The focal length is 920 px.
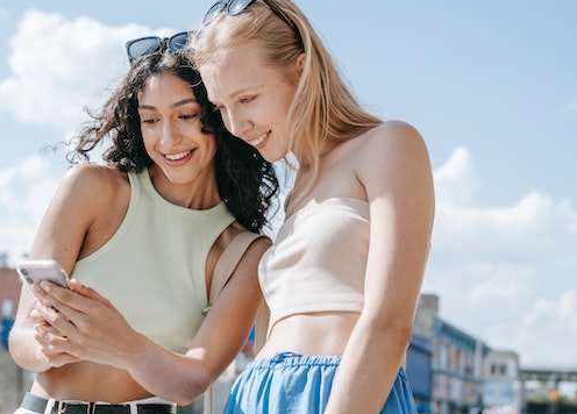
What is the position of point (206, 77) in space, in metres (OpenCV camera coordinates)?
(-0.22, -0.35, 2.49)

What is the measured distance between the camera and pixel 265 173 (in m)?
3.20

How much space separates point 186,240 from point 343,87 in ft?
2.44

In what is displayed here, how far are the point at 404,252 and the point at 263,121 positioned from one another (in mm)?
582

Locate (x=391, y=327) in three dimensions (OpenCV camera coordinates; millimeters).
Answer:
(224, 262, 2014)

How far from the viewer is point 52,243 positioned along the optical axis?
267cm

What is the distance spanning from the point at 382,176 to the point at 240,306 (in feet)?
2.50

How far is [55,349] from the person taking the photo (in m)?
2.34

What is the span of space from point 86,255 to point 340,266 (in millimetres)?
938

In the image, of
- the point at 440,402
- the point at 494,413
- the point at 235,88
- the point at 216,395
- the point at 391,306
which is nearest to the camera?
the point at 391,306

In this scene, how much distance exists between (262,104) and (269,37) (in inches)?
7.2

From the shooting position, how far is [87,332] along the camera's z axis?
2.25 m

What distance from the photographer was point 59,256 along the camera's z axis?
8.73ft

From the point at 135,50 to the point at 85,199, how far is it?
2.01ft

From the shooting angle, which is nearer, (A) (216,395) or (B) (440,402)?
(A) (216,395)

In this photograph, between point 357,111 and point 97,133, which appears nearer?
point 357,111

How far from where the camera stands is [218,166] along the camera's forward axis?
10.2 feet

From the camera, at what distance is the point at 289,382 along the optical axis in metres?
2.16

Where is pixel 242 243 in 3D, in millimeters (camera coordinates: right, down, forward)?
(-143, 114, 2858)

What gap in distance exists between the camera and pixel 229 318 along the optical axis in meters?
2.68

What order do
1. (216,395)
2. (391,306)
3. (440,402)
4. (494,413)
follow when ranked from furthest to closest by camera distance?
(494,413), (440,402), (216,395), (391,306)

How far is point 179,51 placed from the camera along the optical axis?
9.53 feet

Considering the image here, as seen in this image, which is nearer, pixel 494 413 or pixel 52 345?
pixel 52 345
